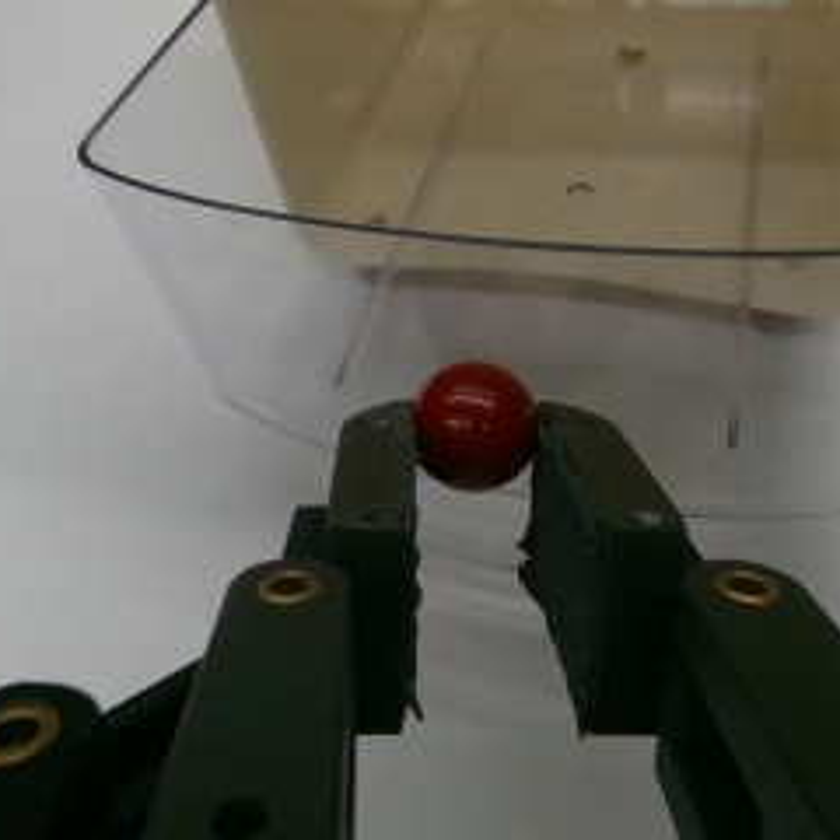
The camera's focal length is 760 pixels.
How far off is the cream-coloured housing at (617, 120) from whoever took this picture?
0.220 meters

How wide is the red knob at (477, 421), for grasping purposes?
0.015 meters

